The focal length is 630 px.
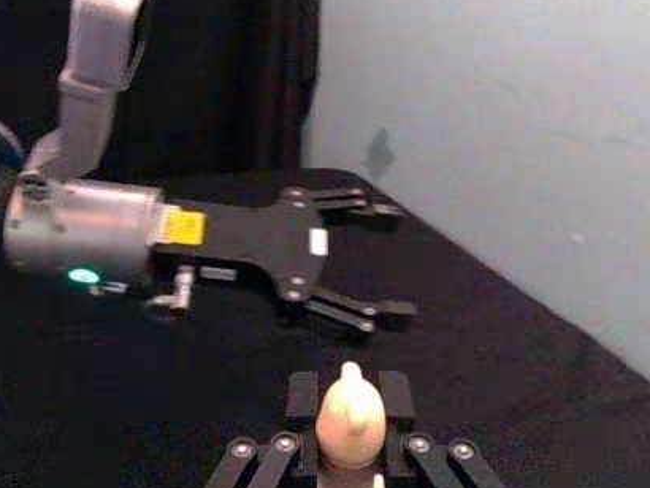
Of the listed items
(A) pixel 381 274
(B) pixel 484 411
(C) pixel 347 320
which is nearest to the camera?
(C) pixel 347 320

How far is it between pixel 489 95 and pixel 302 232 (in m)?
0.34

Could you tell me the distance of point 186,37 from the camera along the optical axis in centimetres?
90.8

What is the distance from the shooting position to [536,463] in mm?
406

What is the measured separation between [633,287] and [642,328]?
33 mm

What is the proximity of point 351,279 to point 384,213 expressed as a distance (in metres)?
0.22

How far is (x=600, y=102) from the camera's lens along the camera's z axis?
50.6cm

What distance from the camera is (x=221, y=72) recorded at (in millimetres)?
956

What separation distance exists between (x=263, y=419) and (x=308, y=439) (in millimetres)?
289

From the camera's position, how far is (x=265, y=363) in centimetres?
47.4

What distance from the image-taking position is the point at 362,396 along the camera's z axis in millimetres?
143

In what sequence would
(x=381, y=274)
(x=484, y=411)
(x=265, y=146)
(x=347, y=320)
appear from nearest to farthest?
(x=347, y=320) → (x=484, y=411) → (x=381, y=274) → (x=265, y=146)

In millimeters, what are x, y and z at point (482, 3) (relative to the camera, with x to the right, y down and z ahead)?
(158, -241, 609)

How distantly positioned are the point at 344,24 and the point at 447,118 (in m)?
0.27

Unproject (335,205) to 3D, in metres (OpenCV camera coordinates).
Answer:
(0.006, -0.025, 0.390)

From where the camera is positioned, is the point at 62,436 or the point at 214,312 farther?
the point at 214,312

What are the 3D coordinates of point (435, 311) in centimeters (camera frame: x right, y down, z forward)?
(9.7, 5.9, 56.0)

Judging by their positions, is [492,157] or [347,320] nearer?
[347,320]

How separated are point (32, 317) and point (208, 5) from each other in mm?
584

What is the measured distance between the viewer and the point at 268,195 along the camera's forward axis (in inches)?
30.80

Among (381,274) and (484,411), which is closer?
(484,411)

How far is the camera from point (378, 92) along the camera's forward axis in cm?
80.6

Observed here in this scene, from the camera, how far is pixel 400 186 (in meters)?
0.79
